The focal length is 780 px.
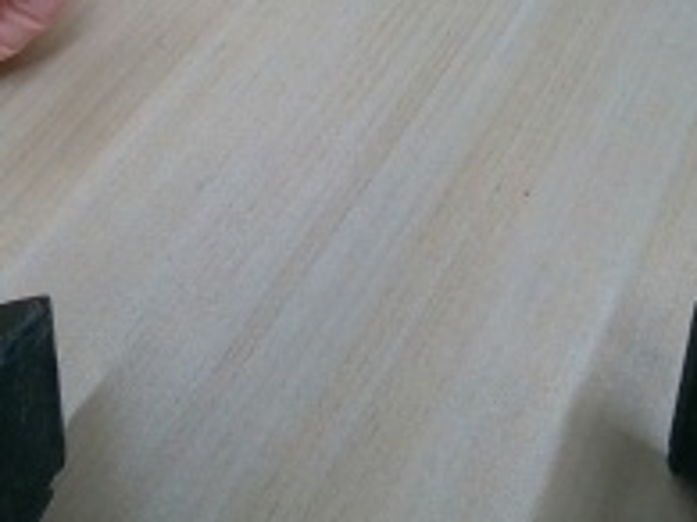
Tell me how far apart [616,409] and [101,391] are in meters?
0.071

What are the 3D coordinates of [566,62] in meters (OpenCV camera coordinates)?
(0.038, -0.035, 0.141)

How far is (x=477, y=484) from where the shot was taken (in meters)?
0.102

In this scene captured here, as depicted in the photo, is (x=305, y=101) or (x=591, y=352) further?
(x=305, y=101)

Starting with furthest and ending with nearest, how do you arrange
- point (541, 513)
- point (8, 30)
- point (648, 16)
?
1. point (648, 16)
2. point (8, 30)
3. point (541, 513)

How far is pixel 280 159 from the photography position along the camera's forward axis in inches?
4.99

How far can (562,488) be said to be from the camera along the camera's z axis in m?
0.102

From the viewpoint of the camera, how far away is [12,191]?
120mm

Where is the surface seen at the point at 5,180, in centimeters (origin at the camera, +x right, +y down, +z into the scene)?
(-5.5, -1.3, 12.1)

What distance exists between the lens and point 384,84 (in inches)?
5.37

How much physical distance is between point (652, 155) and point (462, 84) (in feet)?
0.110

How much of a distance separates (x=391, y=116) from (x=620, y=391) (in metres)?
0.057

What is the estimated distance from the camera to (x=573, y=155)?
13.0 centimetres

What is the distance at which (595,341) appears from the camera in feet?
0.372

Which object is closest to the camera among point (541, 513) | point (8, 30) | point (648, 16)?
point (541, 513)

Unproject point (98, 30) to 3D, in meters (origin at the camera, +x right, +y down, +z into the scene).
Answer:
(-0.045, -0.042, 0.139)

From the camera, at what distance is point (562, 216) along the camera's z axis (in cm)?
12.4

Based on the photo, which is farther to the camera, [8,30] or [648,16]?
[648,16]

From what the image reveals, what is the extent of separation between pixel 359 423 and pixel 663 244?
5.6 centimetres

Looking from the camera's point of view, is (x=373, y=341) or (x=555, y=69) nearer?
(x=373, y=341)

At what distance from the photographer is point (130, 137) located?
0.127m

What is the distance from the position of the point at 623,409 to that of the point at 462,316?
25 millimetres
